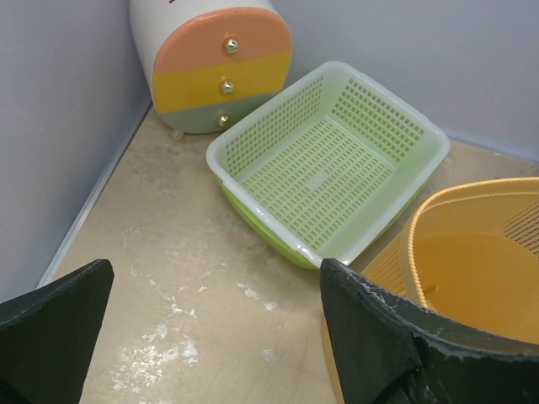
Prompt: What is the separation between the fingertips and the yellow-orange ribbed plastic bin at (484, 258) in inches? Round it.
Response: Something like 17 inches.

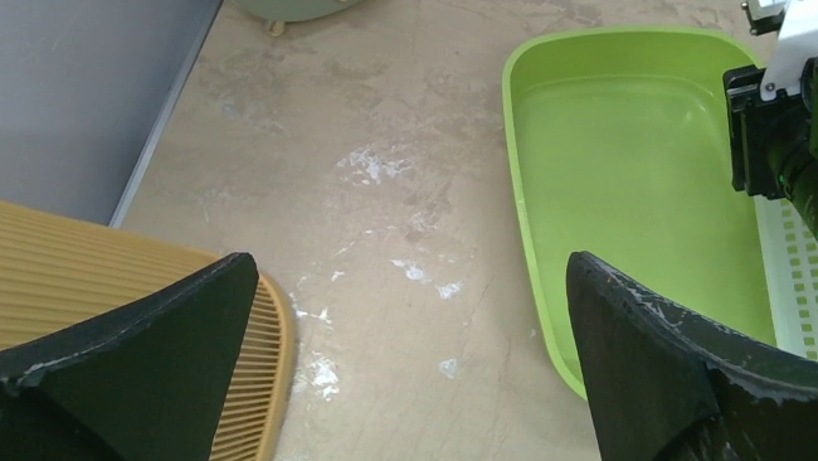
Prompt: What is the separation between the fingertips and the yellow ribbed bin at (15, 271) in inches? Round it.
Response: Something like 7 inches.

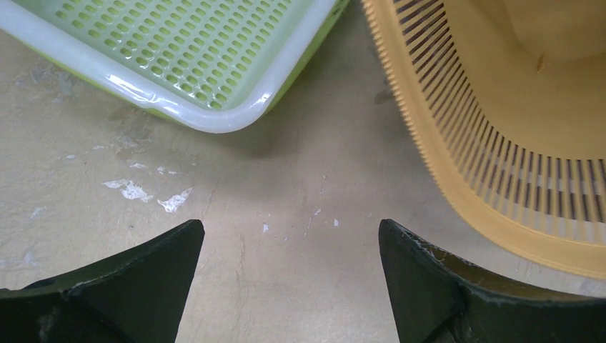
Prompt: What is the separation between the fingertips and the large olive-green slatted plastic container at (203, 60) in inches? Round it.
Response: Something like 9 inches.

